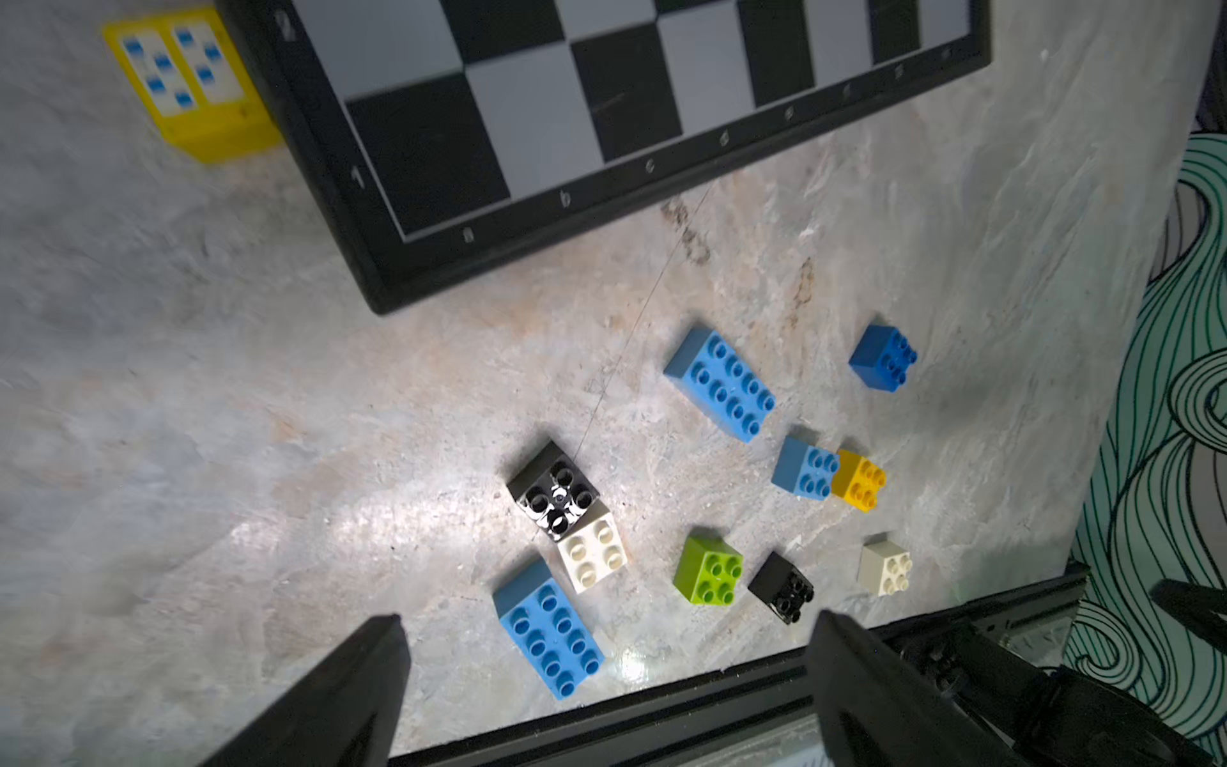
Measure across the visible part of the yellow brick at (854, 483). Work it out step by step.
Actual span ~ 3.1 cm
Endpoints: (846, 501), (866, 458)
Span in pixels = sqrt((866 - 846)**2 + (501 - 458)**2) = 47 px
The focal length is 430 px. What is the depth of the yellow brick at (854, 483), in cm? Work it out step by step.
Distance = focal length * actual span / span in pixels = 430 * 3.1 / 47 = 28.4 cm
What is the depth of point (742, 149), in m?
0.191
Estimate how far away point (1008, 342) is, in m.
0.384
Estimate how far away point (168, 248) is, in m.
0.150
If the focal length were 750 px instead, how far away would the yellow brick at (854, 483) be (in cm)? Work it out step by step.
Distance = focal length * actual span / span in pixels = 750 * 3.1 / 47 = 49.5 cm
